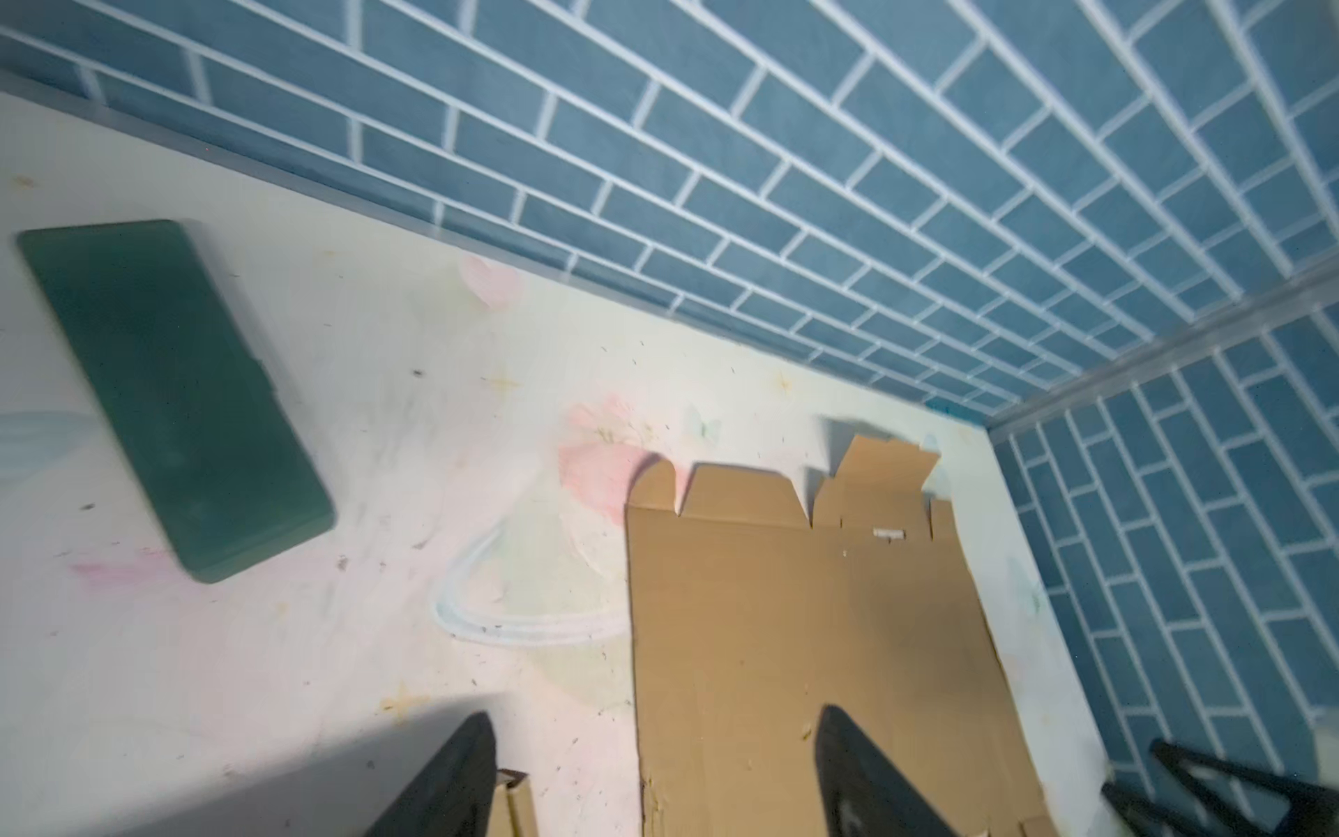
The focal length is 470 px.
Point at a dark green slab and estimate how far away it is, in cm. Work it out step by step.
Pixel: (172, 399)
Opposite edges: (98, 226), (268, 556)
Apparent span = √((268 − 98)² + (556 − 226)²) = 371 px
Physical span ≈ 19.9 cm
Depth = focal length × physical span / apparent span = 470 × 19.9 / 371 = 25.2 cm
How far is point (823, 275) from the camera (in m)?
0.510
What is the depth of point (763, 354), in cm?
56.0
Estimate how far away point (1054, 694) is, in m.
0.596
